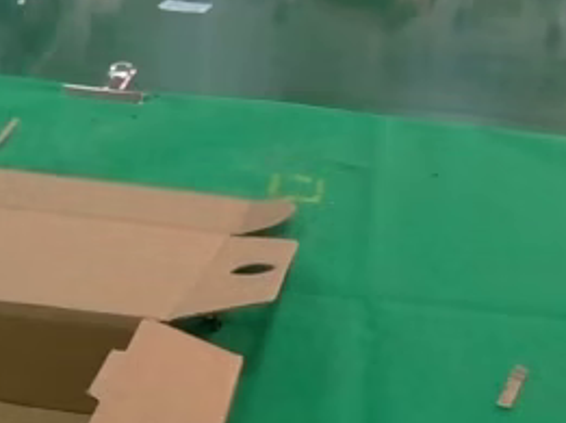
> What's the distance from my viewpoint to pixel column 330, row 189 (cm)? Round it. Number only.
62
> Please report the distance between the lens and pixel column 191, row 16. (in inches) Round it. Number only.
123
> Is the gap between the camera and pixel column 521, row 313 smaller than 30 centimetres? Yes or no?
no
